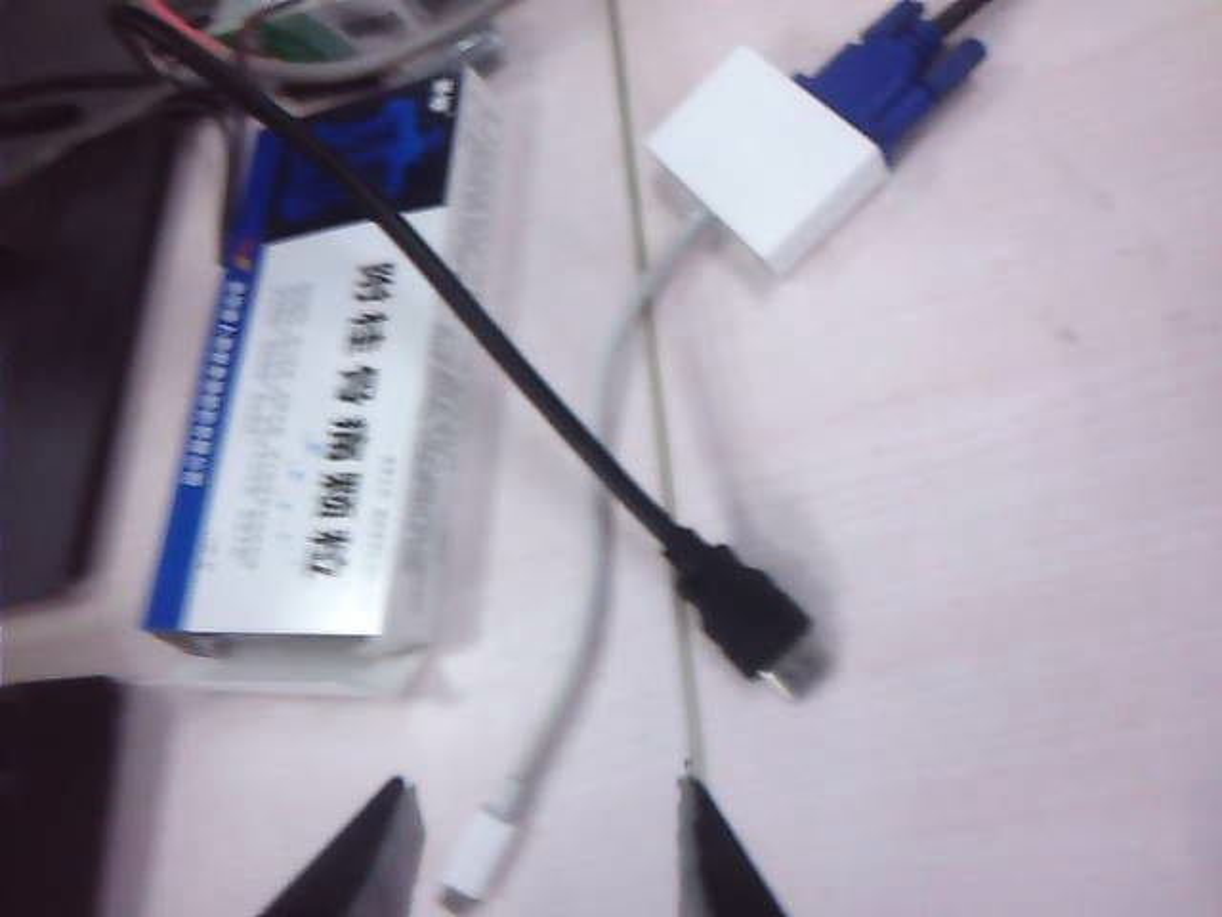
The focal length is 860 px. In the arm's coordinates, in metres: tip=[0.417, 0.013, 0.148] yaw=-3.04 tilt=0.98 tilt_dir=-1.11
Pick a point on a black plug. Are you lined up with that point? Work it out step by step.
Black plug: pixel (757, 625)
Going straight down, the gripper lands at: (826, 818)
Error right in the image ~ -0.009 m
Error up in the image ~ 0.040 m
Image right, in the arm's axes = (cos(yaw), sin(yaw)) = (cos(-3.04), sin(-3.04)) = (-0.995, -0.101)
Image up, in the arm's axes = (-sin(yaw), cos(yaw)) = (0.101, -0.995)
Move = error right * image right + error up * image up = -0.009 * (-0.995, -0.101) + 0.040 * (0.101, -0.995) = (0.013, -0.039) m
New position = tip + move = (0.417, 0.013) + (0.013, -0.039) = (0.430, -0.026) m
Distance to move = sqrt(0.013**2 + (-0.039)**2) = 0.041 m
Lined up (within 0.02 m)? 0.041 >= 0.02, so no
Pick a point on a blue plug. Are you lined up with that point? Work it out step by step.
Blue plug: pixel (892, 77)
Going straight down, the gripper lands at: (826, 818)
Error right in the image ~ 0.035 m
Error up in the image ~ 0.174 m
Image right, in the arm's axes = (cos(yaw), sin(yaw)) = (cos(-3.04), sin(-3.04)) = (-0.995, -0.101)
Image up, in the arm's axes = (-sin(yaw), cos(yaw)) = (0.101, -0.995)
Move = error right * image right + error up * image up = 0.035 * (-0.995, -0.101) + 0.174 * (0.101, -0.995) = (-0.017, -0.177) m
New position = tip + move = (0.417, 0.013) + (-0.017, -0.177) = (0.400, -0.164) m
Distance to move = sqrt((-0.017)**2 + (-0.177)**2) = 0.178 m
Lined up (within 0.02 m)? 0.178 >= 0.02, so no
